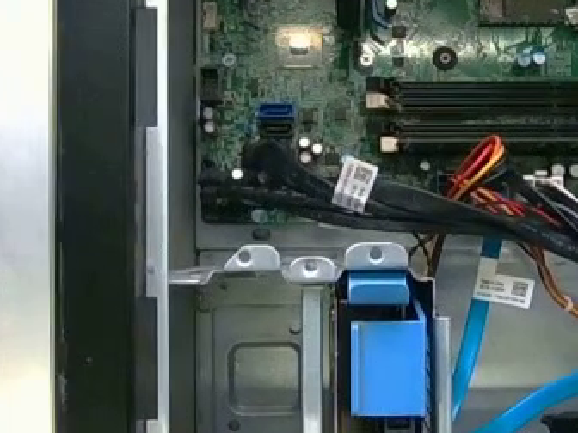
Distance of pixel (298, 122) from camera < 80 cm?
Yes
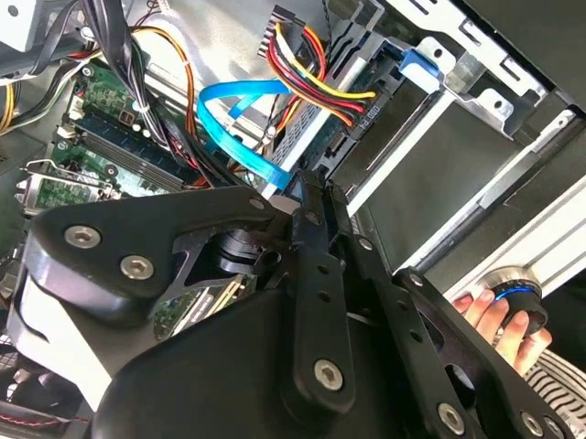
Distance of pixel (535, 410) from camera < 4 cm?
No
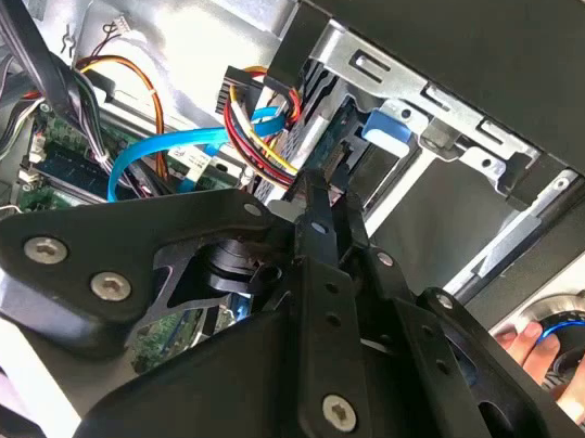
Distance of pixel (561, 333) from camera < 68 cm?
Yes
